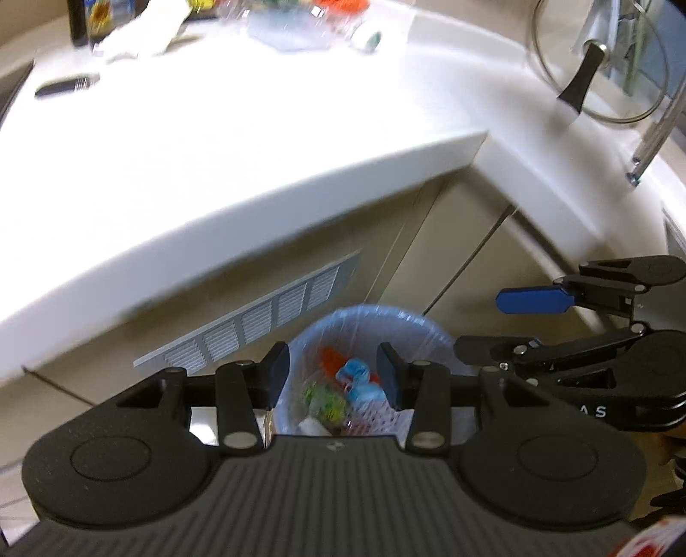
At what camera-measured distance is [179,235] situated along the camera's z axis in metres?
0.123

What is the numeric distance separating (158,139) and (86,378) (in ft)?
0.585

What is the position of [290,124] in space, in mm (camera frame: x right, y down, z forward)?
(-26, -85, 173)

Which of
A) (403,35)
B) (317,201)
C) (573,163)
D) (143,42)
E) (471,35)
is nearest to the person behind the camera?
(317,201)

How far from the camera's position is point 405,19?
0.328m

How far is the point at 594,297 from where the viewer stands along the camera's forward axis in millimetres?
143

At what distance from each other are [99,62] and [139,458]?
0.392m

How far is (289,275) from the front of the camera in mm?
260

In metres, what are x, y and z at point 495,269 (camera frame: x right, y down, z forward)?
(0.169, 0.001, 0.302)

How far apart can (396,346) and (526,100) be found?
397 millimetres

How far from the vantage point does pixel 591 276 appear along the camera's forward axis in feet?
0.524

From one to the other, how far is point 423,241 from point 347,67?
0.721 feet

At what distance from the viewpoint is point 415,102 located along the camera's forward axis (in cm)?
22.6

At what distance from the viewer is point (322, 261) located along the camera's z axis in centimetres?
27.5

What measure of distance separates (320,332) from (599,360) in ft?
0.980

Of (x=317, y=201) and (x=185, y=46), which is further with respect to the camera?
(x=185, y=46)

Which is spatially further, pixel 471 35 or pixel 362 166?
pixel 471 35

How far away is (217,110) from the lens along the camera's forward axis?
174mm

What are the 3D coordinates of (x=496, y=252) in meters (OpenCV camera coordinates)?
(0.165, -0.016, 0.294)

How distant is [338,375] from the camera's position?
392 mm

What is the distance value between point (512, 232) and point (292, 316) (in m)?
0.237

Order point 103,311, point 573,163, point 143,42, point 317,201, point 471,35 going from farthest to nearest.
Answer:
point 471,35, point 573,163, point 143,42, point 317,201, point 103,311
